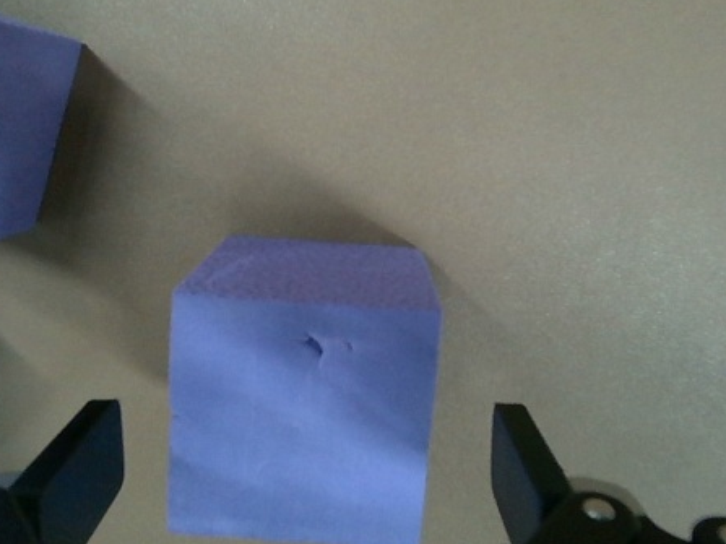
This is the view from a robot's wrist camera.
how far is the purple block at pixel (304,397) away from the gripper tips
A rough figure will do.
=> Roughly 3 centimeters.
